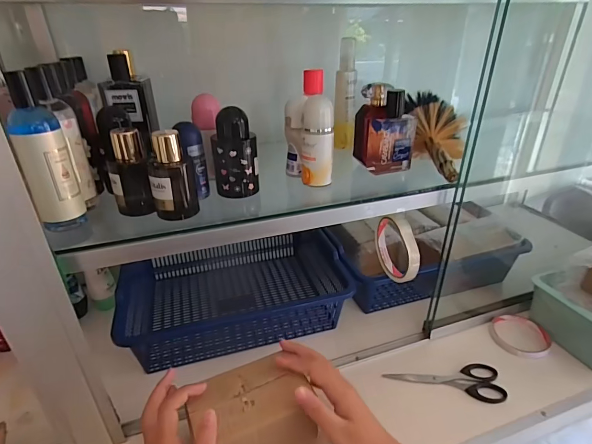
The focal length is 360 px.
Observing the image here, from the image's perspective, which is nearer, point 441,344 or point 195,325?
point 441,344

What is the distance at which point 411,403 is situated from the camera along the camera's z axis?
49.4 cm

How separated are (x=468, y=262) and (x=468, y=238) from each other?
0.067 meters

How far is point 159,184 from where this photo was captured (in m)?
0.366

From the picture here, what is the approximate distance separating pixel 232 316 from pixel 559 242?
0.688 metres

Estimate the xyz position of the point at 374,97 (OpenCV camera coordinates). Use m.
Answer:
(0.105, -0.167, 0.484)

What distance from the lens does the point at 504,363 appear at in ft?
1.725

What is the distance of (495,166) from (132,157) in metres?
0.931

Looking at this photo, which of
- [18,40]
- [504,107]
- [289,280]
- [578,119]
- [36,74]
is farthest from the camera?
[578,119]

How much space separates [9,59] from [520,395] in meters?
0.812

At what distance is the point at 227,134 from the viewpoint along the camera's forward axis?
412mm

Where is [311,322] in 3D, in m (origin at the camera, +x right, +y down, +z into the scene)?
(0.026, 0.163, 0.589)

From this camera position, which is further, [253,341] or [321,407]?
[253,341]

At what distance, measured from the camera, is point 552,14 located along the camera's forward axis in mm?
752

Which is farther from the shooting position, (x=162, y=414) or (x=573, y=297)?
(x=573, y=297)

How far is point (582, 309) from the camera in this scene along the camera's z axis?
1.607 ft

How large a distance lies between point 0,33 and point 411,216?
698 mm

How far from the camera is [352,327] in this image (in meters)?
0.584

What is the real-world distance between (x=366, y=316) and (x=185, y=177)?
37.8 centimetres

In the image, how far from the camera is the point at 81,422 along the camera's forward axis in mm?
392

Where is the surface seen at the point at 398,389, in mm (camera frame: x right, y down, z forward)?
(142, 232, 500)

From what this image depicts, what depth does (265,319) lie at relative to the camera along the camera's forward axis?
0.602 m

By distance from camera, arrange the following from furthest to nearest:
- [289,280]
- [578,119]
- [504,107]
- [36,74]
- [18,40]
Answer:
[578,119] → [504,107] → [289,280] → [18,40] → [36,74]
